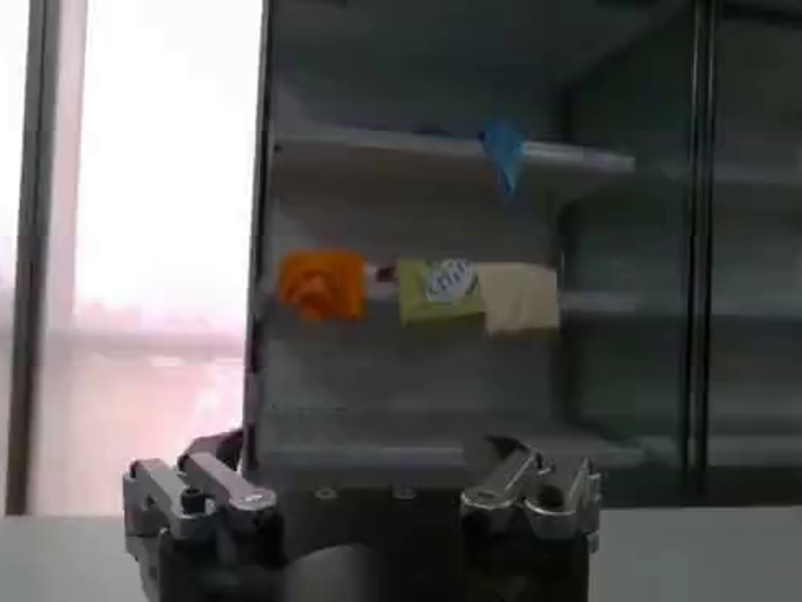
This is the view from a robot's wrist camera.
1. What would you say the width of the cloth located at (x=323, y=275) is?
18.3 cm
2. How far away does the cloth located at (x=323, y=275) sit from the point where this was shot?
114.9 cm
